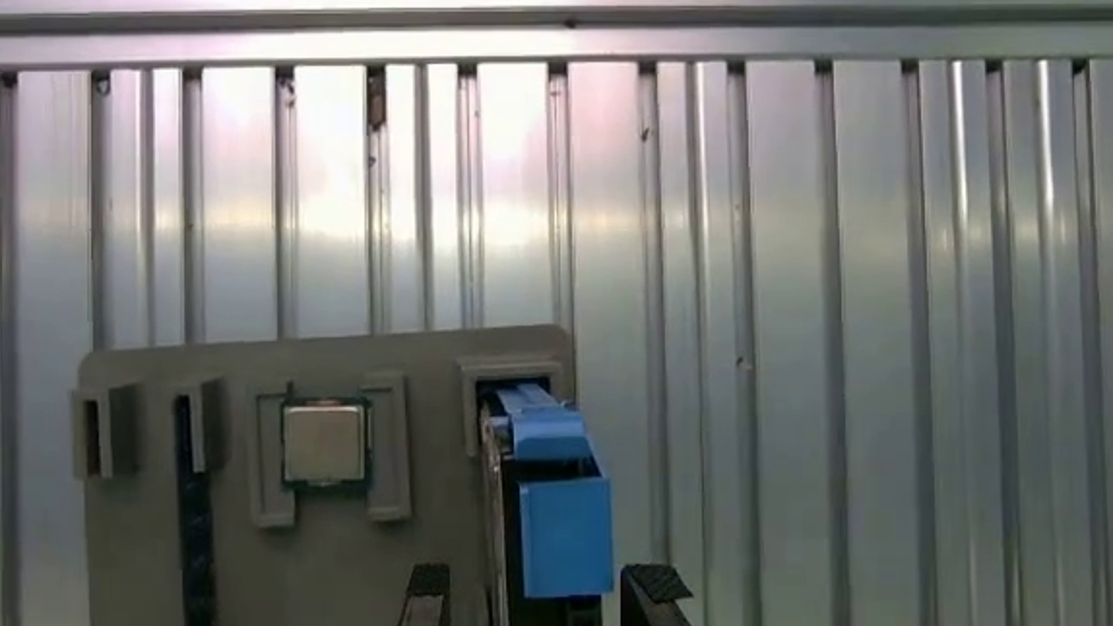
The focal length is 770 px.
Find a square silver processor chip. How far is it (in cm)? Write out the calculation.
Pixel: (322, 431)
Edge pixels: (324, 402), (324, 485)
Size in the image = 485 − 402 = 83 px
Actual size ≈ 3.4 cm
Depth = focal length × actual size / size in the image = 770 × 3.4 / 83 = 31.5 cm
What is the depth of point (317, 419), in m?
0.310
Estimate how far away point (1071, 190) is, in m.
0.345
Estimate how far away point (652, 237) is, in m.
0.342
